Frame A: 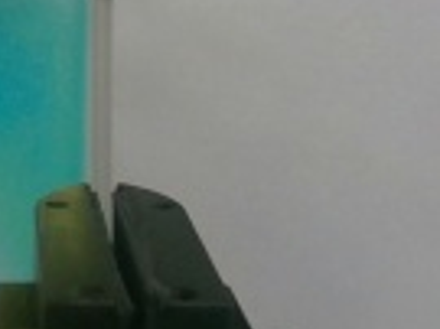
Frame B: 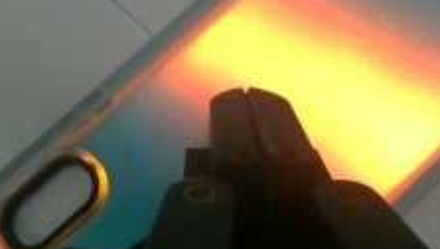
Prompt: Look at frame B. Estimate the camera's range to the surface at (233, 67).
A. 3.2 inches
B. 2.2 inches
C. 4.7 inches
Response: C

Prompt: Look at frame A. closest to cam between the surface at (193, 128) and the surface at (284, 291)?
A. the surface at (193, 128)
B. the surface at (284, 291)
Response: B

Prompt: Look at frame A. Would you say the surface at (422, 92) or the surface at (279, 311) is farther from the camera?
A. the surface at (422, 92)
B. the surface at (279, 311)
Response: A

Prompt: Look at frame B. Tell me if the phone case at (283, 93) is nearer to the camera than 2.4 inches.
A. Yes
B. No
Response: B

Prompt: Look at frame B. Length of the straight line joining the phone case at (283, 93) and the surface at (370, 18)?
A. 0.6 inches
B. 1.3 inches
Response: B

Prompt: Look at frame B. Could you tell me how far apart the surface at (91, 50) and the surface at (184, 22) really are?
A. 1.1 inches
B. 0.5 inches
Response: A

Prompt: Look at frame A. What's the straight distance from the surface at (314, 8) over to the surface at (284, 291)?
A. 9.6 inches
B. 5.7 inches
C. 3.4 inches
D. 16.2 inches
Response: B

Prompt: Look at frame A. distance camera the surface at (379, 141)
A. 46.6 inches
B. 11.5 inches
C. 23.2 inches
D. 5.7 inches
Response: B

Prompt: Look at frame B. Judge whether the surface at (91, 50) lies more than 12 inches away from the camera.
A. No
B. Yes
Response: A

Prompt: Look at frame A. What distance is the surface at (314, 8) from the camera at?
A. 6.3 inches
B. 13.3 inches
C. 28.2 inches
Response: B

